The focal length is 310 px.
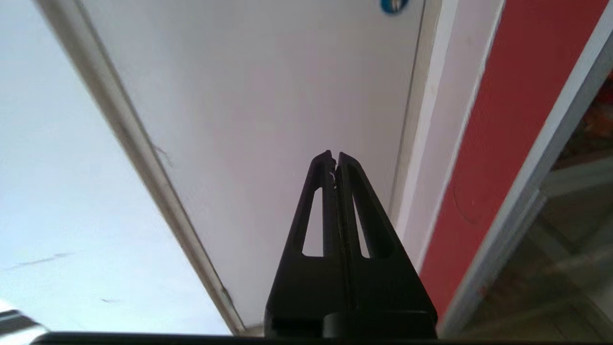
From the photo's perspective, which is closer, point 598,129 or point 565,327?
point 598,129

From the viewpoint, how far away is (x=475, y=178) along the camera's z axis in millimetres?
679

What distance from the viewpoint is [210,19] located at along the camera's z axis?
0.48 meters

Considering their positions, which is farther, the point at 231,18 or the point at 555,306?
the point at 555,306

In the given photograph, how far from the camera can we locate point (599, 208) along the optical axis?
0.67m

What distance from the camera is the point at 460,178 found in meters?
0.73

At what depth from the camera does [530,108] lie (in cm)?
50.7

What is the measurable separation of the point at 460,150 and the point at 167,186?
0.63 meters

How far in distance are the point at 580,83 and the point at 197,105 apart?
573mm

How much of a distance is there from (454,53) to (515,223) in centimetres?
35.3

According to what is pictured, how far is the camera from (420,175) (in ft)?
2.43

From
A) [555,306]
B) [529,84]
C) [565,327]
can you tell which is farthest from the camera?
[565,327]

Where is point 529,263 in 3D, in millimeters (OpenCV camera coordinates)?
(537, 219, 758)

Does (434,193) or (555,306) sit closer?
(434,193)

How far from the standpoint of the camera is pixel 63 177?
53.8 cm

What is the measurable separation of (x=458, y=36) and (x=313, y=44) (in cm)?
25.0

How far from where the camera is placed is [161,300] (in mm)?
810

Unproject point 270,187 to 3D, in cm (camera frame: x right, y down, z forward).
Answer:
(-8.2, 3.3, 70.4)

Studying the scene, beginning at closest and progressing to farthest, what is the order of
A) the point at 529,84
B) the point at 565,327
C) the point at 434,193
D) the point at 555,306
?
the point at 529,84, the point at 434,193, the point at 555,306, the point at 565,327

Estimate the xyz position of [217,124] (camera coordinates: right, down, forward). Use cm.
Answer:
(-16.5, -8.8, 58.4)

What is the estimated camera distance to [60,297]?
71.0cm

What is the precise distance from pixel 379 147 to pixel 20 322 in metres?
1.00

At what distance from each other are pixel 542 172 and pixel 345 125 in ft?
1.16
